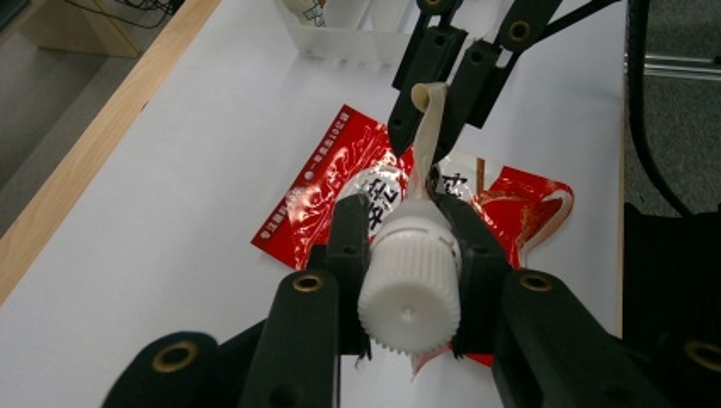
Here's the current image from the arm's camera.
depth at pixel 39,311:
0.326 m
pixel 82,379 camera depth:
0.291 m
depth at pixel 388,155:
0.334 m
depth to pixel 524,72:
0.362 m
estimated depth of pixel 599,289:
0.260 m
d(pixel 524,72, pixel 599,289):
0.217 m
est. distance pixel 82,379 to pixel 388,155:
0.312 m
3D distance between pixel 39,311 and pixel 114,196:
0.120 m
